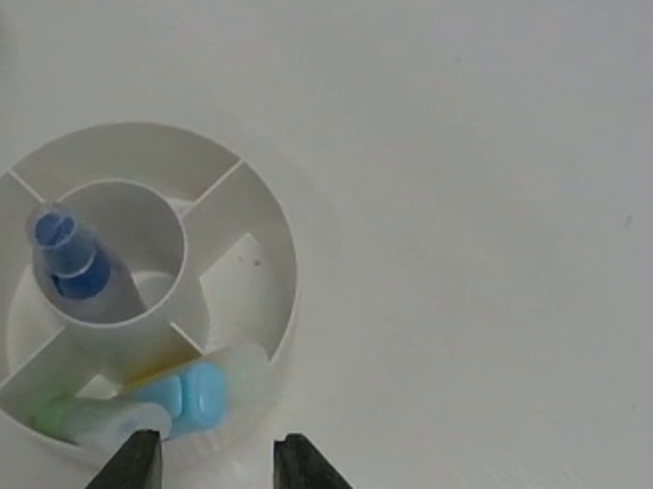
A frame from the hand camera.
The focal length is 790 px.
What is the distance between the spot at pixel x=224, y=66 and the spot at pixel x=180, y=396, measured point to point in meters? Leave out the unit.
0.261
What is the distance between the spot at pixel x=290, y=380 and the spot at pixel x=4, y=74, measured point to point in meters? Leave out the unit.
0.252
What is the distance between the spot at pixel x=46, y=56 and the spot at pixel x=356, y=256, measured point to point in meters? Leave out the unit.
0.223
what is distance of the spot at pixel x=290, y=380 to the camera
Give it in meters. Leave out the unit.
0.394
